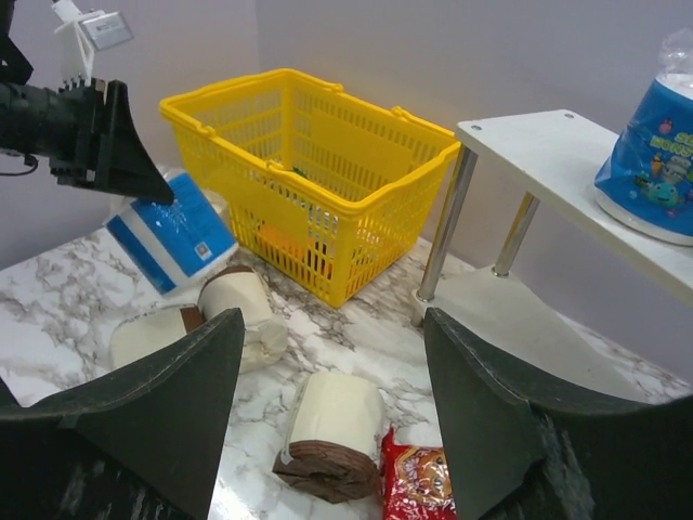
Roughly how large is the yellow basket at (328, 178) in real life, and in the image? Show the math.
Actual size ≈ 50.3 cm
Edge pixels: (160, 109), (419, 231)
Apparent size = sqrt((419 - 160)^2 + (231 - 109)^2) = 286 px
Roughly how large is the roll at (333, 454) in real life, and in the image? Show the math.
Actual size ≈ 14.2 cm
Edge pixels: (319, 496), (359, 378)
Apparent size = sqrt((359 - 319)^2 + (496 - 378)^2) = 125 px
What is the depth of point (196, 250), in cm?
46.1
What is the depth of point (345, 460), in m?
0.438
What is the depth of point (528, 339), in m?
0.634
